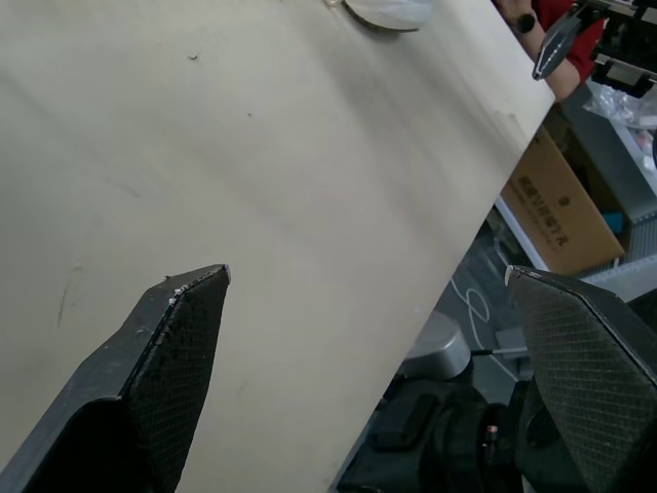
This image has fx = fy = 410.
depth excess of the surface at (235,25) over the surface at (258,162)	3.4 cm
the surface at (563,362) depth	7.7 cm
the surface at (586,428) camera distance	7.0 cm
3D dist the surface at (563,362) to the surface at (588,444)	1.4 cm
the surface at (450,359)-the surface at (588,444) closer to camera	the surface at (588,444)
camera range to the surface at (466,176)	33.5 cm
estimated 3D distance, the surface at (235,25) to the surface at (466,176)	21.0 cm
